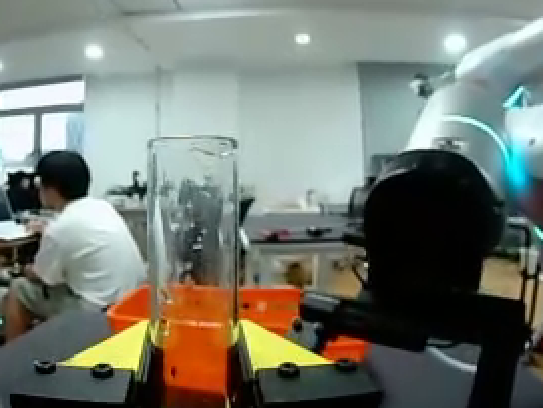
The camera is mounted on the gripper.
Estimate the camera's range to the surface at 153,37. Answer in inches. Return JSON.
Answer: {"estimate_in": 159.7}
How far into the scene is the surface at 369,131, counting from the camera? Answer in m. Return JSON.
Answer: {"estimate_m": 5.387}
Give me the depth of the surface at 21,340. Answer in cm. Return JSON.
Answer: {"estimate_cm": 51.7}
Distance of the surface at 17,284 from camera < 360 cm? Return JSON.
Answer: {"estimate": true}
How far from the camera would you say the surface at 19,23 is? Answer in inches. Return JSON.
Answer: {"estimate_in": 133.5}
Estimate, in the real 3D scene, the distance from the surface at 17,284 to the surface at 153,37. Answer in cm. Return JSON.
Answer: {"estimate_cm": 327.0}
